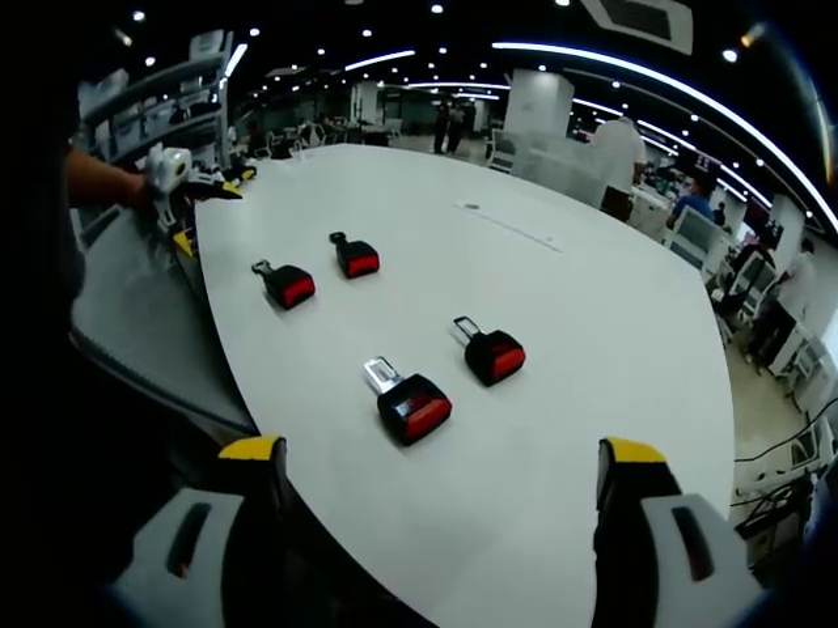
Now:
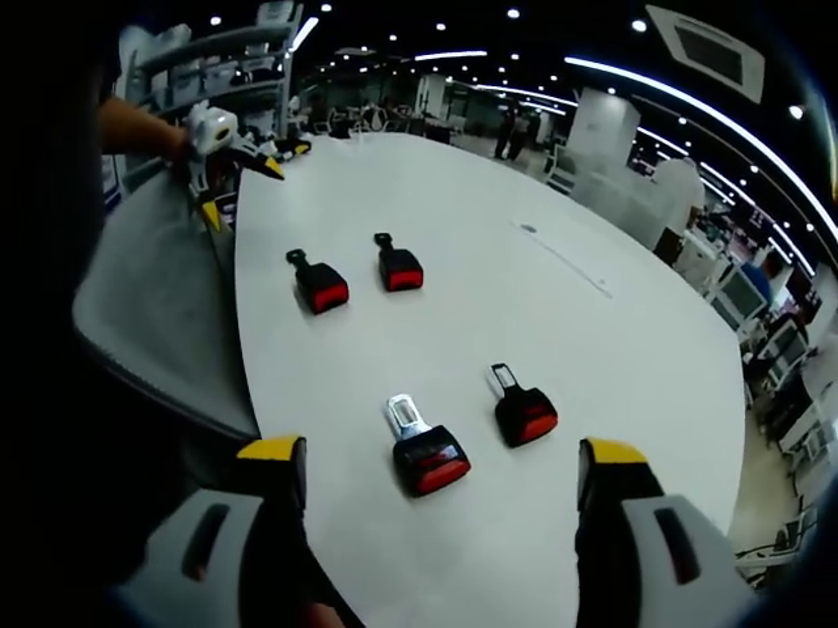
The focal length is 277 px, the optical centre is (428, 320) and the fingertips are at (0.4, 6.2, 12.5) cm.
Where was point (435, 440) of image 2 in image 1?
[414, 387]
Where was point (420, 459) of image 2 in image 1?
[404, 407]
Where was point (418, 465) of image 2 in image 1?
[402, 412]
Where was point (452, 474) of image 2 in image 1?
[436, 414]
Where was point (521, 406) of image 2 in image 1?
[486, 345]
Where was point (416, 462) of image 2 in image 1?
[400, 411]
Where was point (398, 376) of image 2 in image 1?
[370, 343]
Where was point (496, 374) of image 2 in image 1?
[460, 326]
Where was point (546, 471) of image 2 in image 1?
[525, 404]
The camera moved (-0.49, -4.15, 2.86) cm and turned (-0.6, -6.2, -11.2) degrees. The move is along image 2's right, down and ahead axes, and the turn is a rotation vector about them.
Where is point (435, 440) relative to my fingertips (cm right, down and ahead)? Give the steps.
Same point in image 1: (414, 387)
Lens distortion: too large to triangulate
Depth ≈ 20.0 cm
Right of the camera ≈ 0.6 cm
Down from the camera ≈ 9.3 cm
From the fingertips = (right, down, depth) − fingertips = (0.6, 9.3, 20.0) − (0.4, 6.2, 12.5) = (0.2, 3.1, 7.5) cm
Between the fingers? no
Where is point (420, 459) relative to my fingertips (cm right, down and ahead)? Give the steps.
Same point in image 1: (404, 407)
Lens distortion: too large to triangulate
Depth ≈ 18.7 cm
Right of the camera ≈ -0.5 cm
Down from the camera ≈ 10.4 cm
From the fingertips = (right, down, depth) − fingertips = (-0.5, 10.4, 18.7) − (0.4, 6.2, 12.5) = (-0.9, 4.2, 6.2) cm
Between the fingers? no
